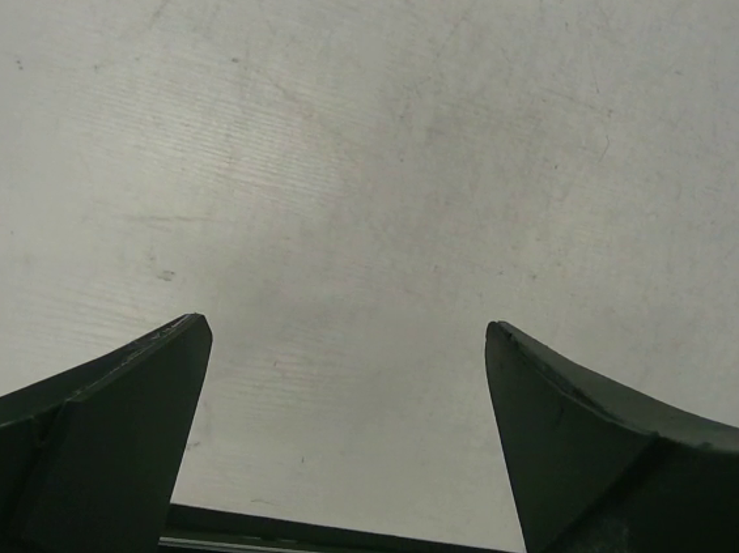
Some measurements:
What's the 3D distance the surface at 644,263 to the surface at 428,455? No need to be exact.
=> The real-world distance between the surface at 644,263 and the surface at 428,455 is approximately 8 inches.
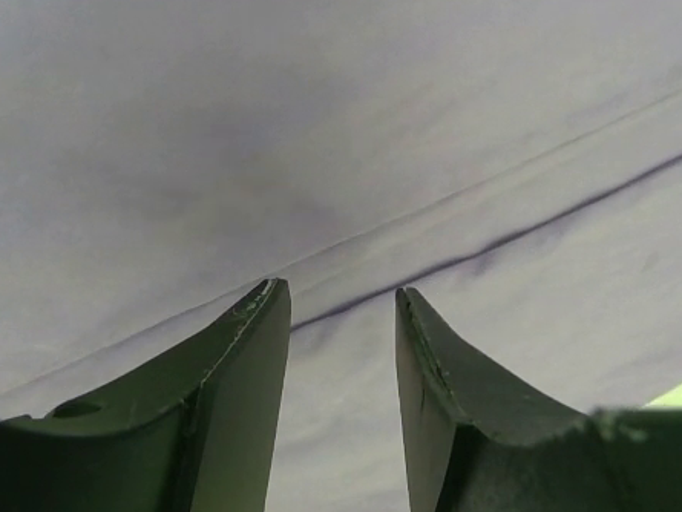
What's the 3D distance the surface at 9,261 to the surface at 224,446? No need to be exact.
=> The real-world distance between the surface at 9,261 and the surface at 224,446 is approximately 4 inches.
